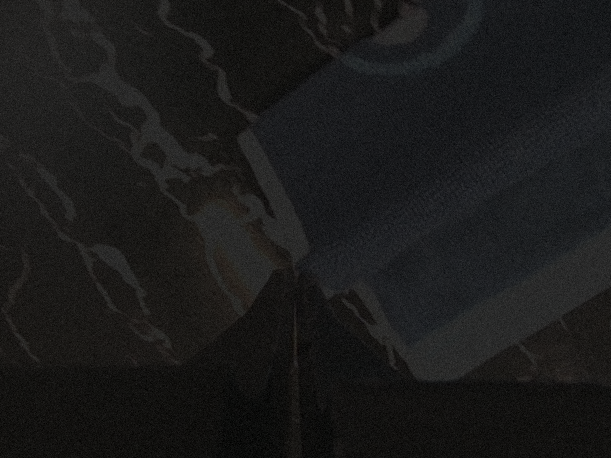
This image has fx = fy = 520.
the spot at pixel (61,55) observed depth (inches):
8.4
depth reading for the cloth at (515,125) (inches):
5.4
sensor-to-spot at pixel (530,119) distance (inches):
5.4
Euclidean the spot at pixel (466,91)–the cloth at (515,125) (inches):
2.0
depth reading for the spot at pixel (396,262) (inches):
9.1
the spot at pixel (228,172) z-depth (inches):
9.1
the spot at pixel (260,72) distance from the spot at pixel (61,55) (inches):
3.3
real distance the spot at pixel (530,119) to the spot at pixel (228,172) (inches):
5.2
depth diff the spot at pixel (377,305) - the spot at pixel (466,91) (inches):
2.3
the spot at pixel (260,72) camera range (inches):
8.6
